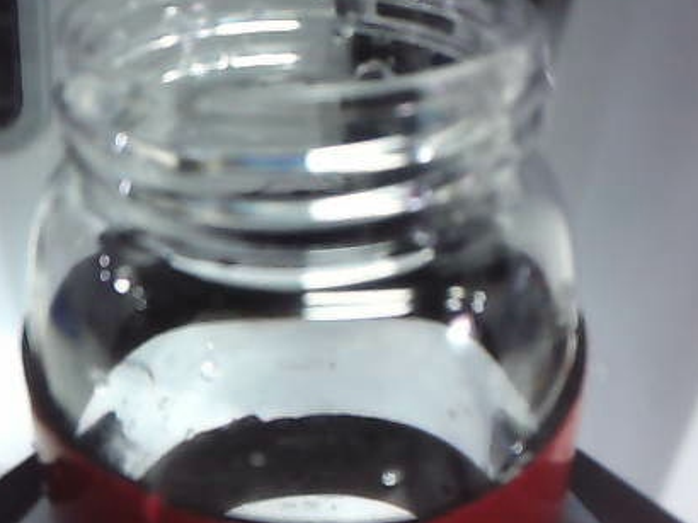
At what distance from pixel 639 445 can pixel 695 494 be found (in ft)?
0.06

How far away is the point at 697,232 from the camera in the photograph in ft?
0.53

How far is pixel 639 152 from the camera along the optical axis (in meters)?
0.17

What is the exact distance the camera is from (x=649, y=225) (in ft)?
0.57

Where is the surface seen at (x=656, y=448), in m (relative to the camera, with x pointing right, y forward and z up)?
(0.071, 0.190, -0.043)

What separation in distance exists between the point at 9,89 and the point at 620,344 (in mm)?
153

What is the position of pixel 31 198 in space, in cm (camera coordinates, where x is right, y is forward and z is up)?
(-10.1, 23.9, 2.0)

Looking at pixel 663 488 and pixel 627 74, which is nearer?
pixel 627 74

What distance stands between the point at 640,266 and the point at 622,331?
1.9 centimetres

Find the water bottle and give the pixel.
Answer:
(300, 329)

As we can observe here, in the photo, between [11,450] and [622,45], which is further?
[11,450]

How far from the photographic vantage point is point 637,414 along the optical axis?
19.1 cm

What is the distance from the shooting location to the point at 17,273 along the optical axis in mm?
261

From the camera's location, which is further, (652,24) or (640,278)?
(640,278)

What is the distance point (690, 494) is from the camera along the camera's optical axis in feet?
0.64

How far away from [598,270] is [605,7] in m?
0.06

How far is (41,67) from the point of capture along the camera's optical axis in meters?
0.17

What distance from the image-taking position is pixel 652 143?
6.53 inches
